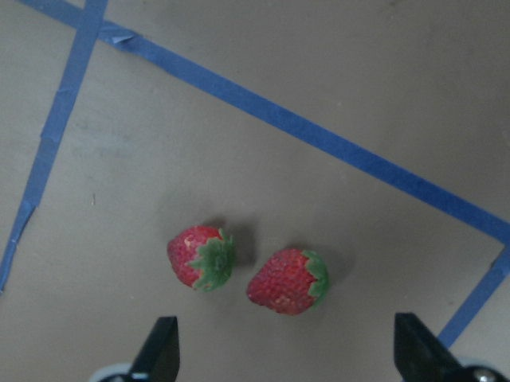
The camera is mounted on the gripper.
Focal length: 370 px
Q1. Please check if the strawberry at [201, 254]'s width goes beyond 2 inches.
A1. No

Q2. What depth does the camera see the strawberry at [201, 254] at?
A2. Roughly 6.7 inches

